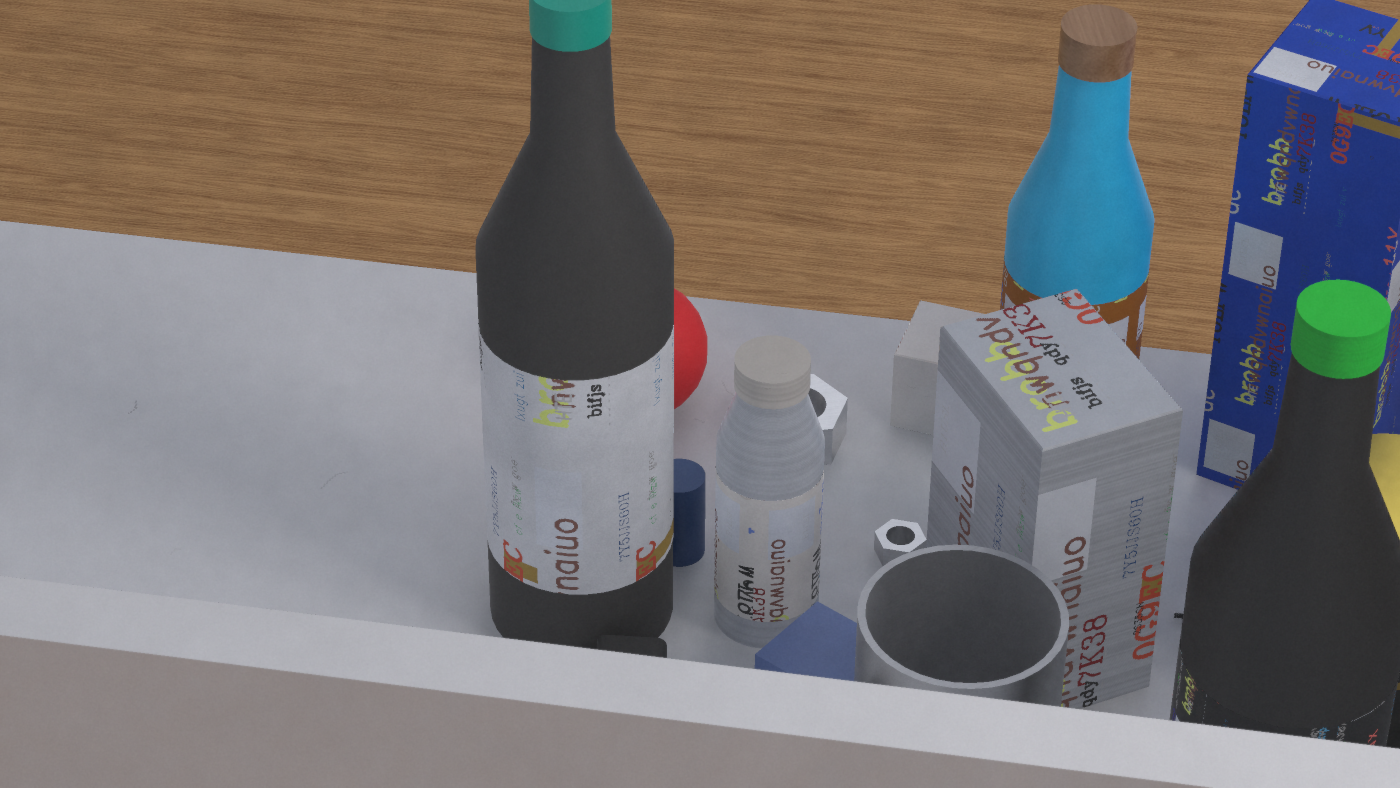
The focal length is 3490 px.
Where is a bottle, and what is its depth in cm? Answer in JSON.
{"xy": [768, 494], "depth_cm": 137.6}
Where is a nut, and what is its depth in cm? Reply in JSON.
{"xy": [897, 536], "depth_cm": 147.7}
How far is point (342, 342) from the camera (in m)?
1.584
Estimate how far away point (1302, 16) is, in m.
1.415
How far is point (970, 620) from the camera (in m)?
1.334
